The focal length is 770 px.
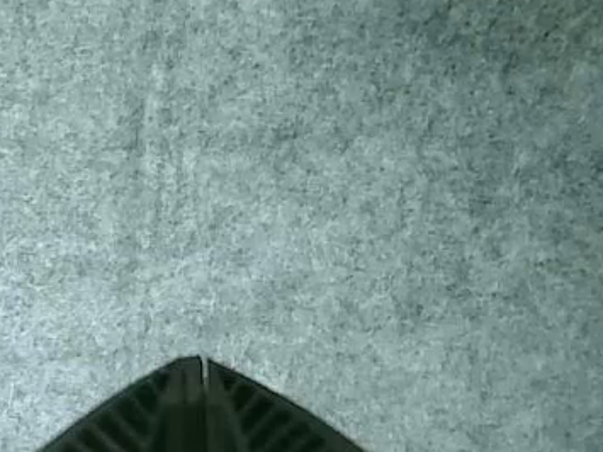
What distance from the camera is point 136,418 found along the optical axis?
113 millimetres

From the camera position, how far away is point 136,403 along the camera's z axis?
4.58 inches

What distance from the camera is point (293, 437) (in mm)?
109

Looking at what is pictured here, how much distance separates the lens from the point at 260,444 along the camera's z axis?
10.8cm

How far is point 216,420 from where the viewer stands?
0.386ft

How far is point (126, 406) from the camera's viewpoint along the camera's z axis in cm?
11.5

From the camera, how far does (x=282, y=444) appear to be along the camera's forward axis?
0.353 feet

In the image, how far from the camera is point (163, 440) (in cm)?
11.3
